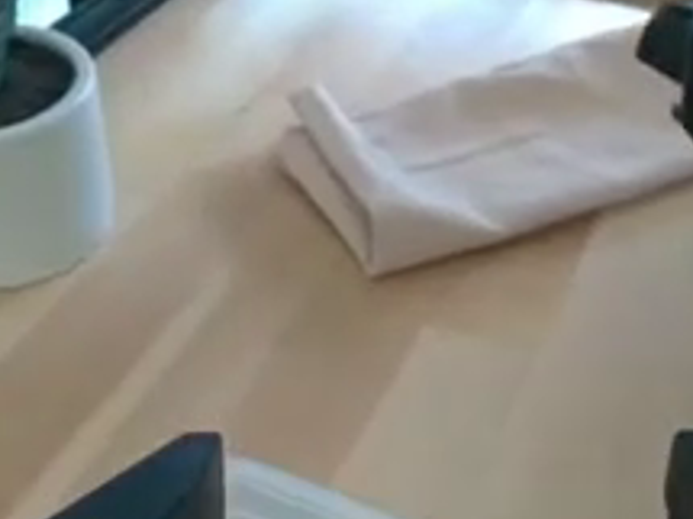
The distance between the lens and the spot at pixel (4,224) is 43 centimetres.
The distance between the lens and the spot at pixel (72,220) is 45 centimetres.
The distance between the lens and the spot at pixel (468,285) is 46 centimetres.
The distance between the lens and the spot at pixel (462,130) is 53 centimetres.
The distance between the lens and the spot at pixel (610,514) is 37 centimetres.
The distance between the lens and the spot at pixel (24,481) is 38 centimetres.
